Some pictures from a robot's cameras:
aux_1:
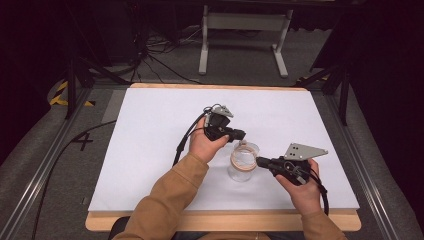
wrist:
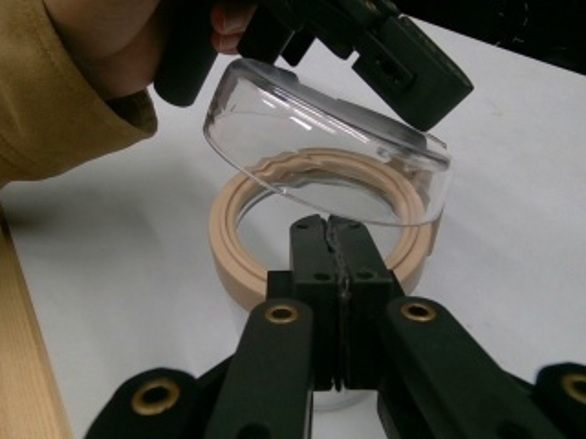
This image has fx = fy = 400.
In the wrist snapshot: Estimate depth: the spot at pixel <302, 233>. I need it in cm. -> 10.1
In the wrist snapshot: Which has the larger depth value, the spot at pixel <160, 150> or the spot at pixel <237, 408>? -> spot at pixel <160, 150>
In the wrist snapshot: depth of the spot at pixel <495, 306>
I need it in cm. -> 21.8
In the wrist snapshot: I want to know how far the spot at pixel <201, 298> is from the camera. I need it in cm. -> 22.7
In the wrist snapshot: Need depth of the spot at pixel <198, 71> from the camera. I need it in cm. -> 20.2
